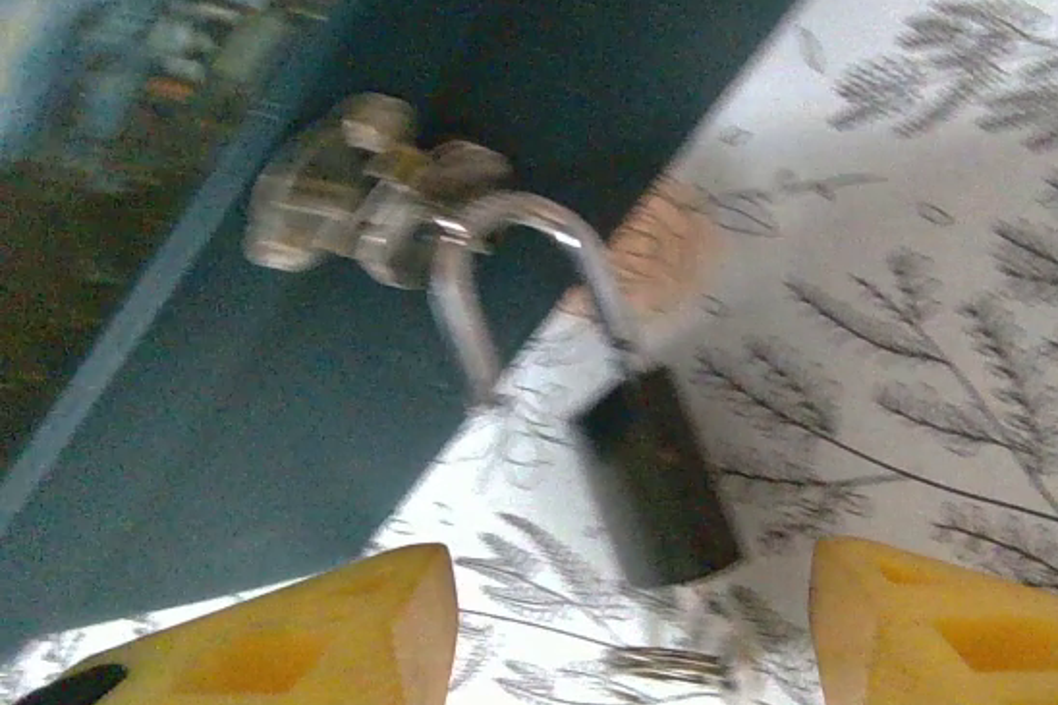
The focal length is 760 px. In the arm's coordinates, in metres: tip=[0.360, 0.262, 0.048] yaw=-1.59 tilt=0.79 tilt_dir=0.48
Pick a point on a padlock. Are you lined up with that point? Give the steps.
Padlock: pixel (657, 497)
Going straight down, the gripper lands at: (658, 572)
Offset right in the picture: about 0.001 m
Offset up in the picture: about 0.010 m
Picture right, in the arm's axes = (cos(yaw), sin(yaw)) = (cos(-1.59), sin(-1.59)) = (-0.019, -1.000)
Picture up, in the arm's axes = (-sin(yaw), cos(yaw)) = (1.000, -0.019)
Move = offset right * picture right + offset up * picture up = 0.001 * (-0.019, -1.000) + 0.010 * (1.000, -0.019) = (0.010, -0.001) m
Target = tip + move = (0.360, 0.262) + (0.010, -0.001) = (0.370, 0.261) m
Distance to move = sqrt(0.010^2 + (-0.001)^2) = 0.010 m
Lined up (within 0.02 m)? 0.010 < 0.02, so yes
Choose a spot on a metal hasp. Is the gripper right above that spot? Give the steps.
Metal hasp: pixel (358, 197)
Going straight down, the gripper lands at: (658, 572)
Offset right in the picture: about -0.018 m
Offset up in the picture: about 0.044 m
Picture right, in the arm's axes = (cos(yaw), sin(yaw)) = (cos(-1.59), sin(-1.59)) = (-0.019, -1.000)
Picture up, in the arm's axes = (-sin(yaw), cos(yaw)) = (1.000, -0.019)
Move = offset right * picture right + offset up * picture up = -0.018 * (-0.019, -1.000) + 0.044 * (1.000, -0.019) = (0.044, 0.017) m
Target = tip + move = (0.360, 0.262) + (0.044, 0.017) = (0.404, 0.279) m
Distance to move = sqrt(0.044^2 + 0.017^2) = 0.047 m
Lined up (within 0.02 m)? 0.047 >= 0.02, so no
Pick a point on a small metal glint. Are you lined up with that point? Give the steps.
Small metal glint: pixel (676, 665)
Going straight down, the gripper lands at: (658, 572)
Offset right in the picture: about -0.008 m (measured in the arm's xy plane; from this camera angle, the point appears right of the landing spot)
Offset up in the picture: about -0.017 m
Picture right, in the arm's axes = (cos(yaw), sin(yaw)) = (cos(-1.59), sin(-1.59)) = (-0.019, -1.000)
Picture up, in the arm's axes = (-sin(yaw), cos(yaw)) = (1.000, -0.019)
Move = offset right * picture right + offset up * picture up = -0.008 * (-0.019, -1.000) + (-0.017) * (1.000, -0.019) = (-0.017, 0.008) m
Target = tip + move = (0.360, 0.262) + (-0.017, 0.008) = (0.343, 0.270) m
Distance to move = sqrt((-0.017)^2 + 0.008^2) = 0.019 m
Lined up (within 0.02 m)? 0.019 < 0.02, so yes
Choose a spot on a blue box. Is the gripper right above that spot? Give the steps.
Blue box: pixel (580, 4)
Going straight down, the gripper lands at: (658, 572)
Offset right in the picture: about 0.003 m
Offset up in the picture: about 0.069 m
Picture right, in the arm's axes = (cos(yaw), sin(yaw)) = (cos(-1.59), sin(-1.59)) = (-0.019, -1.000)
Picture up, in the arm's axes = (-sin(yaw), cos(yaw)) = (1.000, -0.019)
Move = offset right * picture right + offset up * picture up = 0.003 * (-0.019, -1.000) + 0.069 * (1.000, -0.019) = (0.069, -0.004) m
Target = tip + move = (0.360, 0.262) + (0.069, -0.004) = (0.429, 0.258) m
Distance to move = sqrt(0.069^2 + (-0.004)^2) = 0.069 m
Lined up (within 0.02 m)? 0.069 >= 0.02, so no
